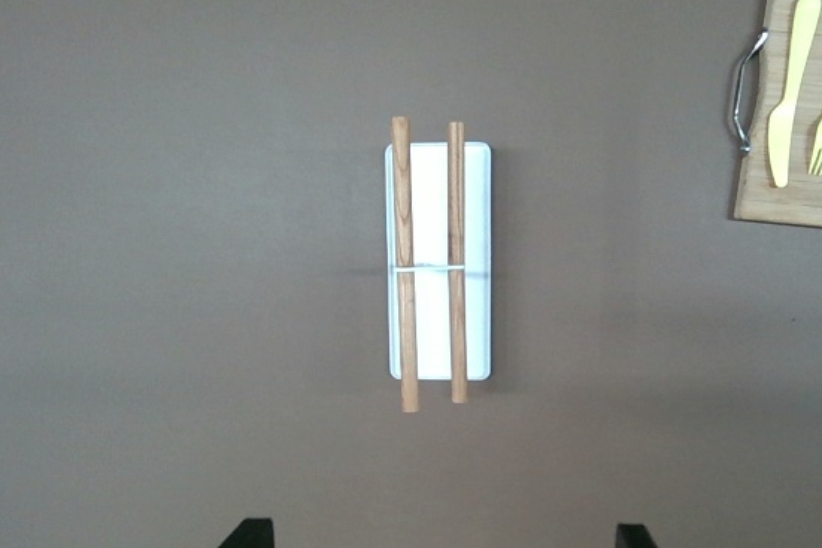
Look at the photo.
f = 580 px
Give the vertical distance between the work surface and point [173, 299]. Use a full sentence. Point [173, 299] is 0.0 centimetres above the work surface.
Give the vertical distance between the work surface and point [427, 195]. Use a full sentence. Relative to the work surface, the height of point [427, 195] is 3.0 centimetres.
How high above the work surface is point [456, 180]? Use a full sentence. Measured up from the work surface, point [456, 180] is at 10.5 centimetres.
